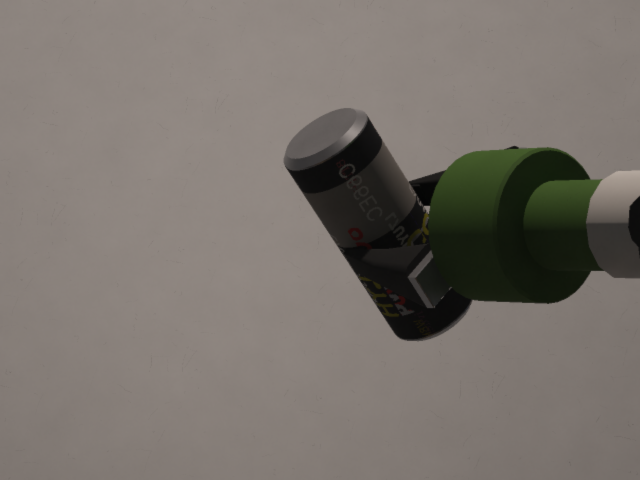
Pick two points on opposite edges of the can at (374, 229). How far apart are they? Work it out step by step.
True size: about 5.2 cm
Opposite edges: (341, 251), (419, 200)
Size in the image = sqrt((419 - 341)^2 + (251 - 200)^2) = 93 px
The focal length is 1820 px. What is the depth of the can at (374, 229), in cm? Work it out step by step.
Depth = focal length * true size / size in the image = 1820 * 5.2 / 93 = 101.8 cm
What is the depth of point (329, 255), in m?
2.135
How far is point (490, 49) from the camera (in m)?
2.286
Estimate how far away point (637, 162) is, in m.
2.210
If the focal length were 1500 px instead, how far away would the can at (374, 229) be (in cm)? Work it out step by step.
Depth = focal length * true size / size in the image = 1500 * 5.2 / 93 = 83.9 cm
